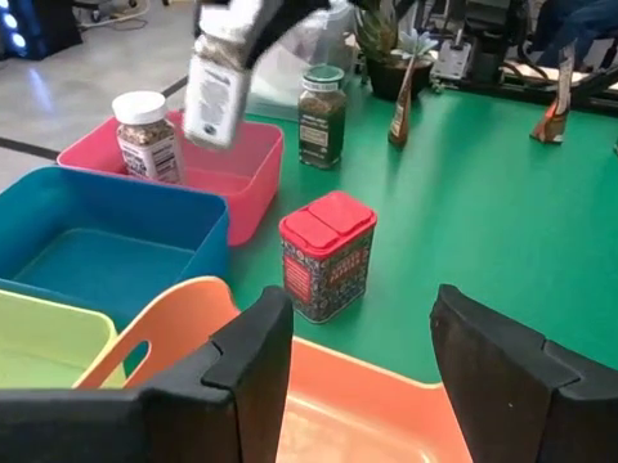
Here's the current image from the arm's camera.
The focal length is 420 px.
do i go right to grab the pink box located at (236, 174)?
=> No
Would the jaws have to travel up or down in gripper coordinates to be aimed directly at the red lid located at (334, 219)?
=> Down
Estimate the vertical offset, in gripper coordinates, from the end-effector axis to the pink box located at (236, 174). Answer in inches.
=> Down: 1.8 in
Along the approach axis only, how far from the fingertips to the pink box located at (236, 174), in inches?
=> ~15.9 in
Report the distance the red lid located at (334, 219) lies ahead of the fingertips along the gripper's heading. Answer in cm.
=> ~19.9 cm
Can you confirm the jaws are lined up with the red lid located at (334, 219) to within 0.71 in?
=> No
